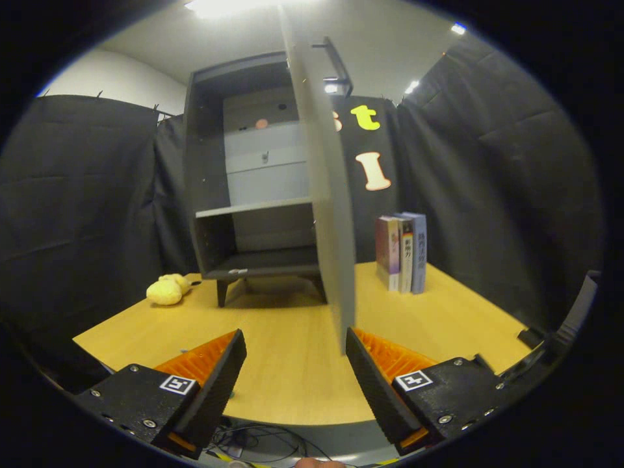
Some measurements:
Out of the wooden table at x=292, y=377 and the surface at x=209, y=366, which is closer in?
the surface at x=209, y=366

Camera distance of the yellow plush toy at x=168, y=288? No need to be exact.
59 centimeters

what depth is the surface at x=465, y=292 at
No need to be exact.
47 centimeters

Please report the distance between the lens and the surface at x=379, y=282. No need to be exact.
66 centimeters

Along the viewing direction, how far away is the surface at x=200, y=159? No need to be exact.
57 centimeters

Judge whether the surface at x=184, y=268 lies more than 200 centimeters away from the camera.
no

